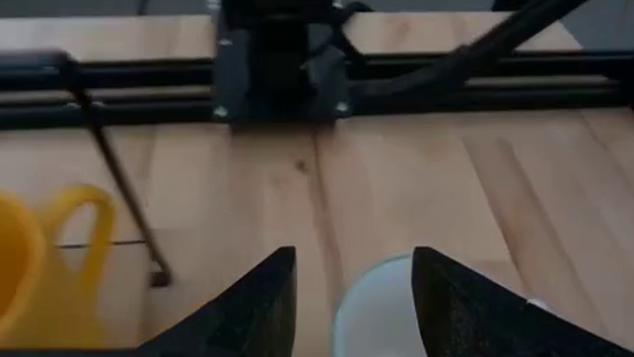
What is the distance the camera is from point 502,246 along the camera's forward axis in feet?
1.103

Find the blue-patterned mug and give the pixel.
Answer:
(380, 353)

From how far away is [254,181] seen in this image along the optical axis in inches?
14.59

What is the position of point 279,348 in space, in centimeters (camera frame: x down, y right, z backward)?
(3.2, -0.7, -8.0)

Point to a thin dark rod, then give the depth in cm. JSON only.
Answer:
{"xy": [115, 171], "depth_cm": 22.6}

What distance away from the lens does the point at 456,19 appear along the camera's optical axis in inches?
21.73

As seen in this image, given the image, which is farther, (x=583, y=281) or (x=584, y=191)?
(x=584, y=191)

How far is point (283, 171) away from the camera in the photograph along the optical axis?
1.247ft

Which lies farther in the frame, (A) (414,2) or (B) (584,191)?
(A) (414,2)

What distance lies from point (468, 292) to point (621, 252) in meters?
0.336

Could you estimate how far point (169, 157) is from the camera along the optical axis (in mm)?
386

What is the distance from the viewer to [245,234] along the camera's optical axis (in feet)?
1.102

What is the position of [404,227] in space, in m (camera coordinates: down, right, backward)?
(0.039, 0.070, -0.345)

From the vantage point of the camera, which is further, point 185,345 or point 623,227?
point 623,227

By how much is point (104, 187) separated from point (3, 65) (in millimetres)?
189

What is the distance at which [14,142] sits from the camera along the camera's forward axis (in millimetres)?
390

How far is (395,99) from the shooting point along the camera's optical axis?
42.3 cm

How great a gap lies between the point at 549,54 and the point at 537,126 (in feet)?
0.325

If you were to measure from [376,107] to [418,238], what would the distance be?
0.147 m
